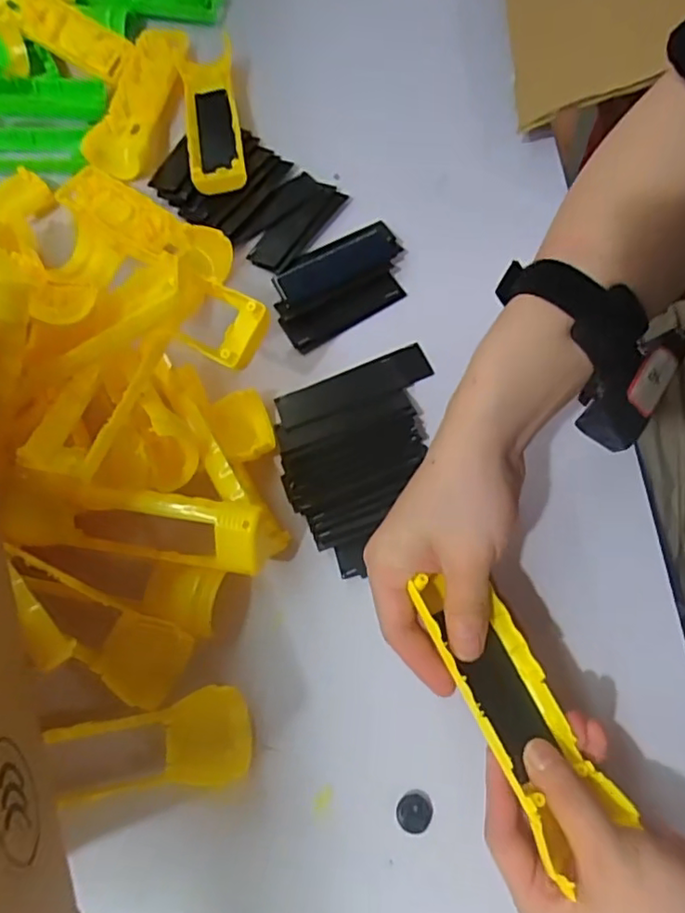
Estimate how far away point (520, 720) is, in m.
0.28
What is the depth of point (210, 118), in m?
0.49
